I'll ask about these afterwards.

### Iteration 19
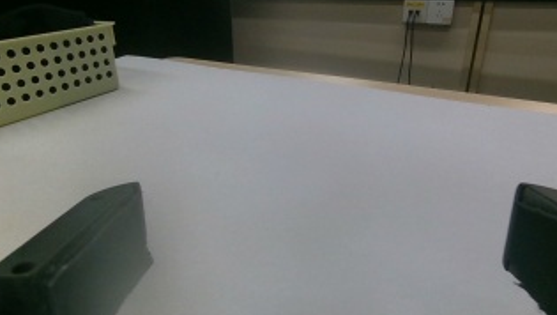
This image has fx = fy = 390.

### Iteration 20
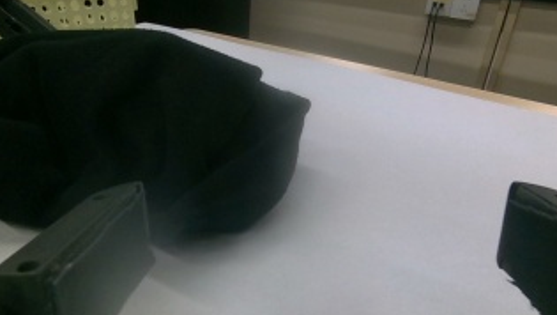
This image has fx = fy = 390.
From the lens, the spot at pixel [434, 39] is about 1403 millimetres away.
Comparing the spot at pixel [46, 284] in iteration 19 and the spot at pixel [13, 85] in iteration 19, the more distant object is the spot at pixel [13, 85] in iteration 19.
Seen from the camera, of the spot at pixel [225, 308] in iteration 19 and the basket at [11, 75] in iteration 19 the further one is the basket at [11, 75] in iteration 19.
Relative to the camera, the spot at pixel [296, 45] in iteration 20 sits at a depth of 1717 millimetres.
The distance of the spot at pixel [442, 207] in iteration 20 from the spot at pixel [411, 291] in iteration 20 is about 78 millimetres.
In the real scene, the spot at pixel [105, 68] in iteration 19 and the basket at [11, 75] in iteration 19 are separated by 110 millimetres, point to point.
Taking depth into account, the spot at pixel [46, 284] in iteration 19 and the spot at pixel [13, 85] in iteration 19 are 437 millimetres apart.
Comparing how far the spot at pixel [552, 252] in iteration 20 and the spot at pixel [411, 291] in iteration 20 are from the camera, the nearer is the spot at pixel [552, 252] in iteration 20.
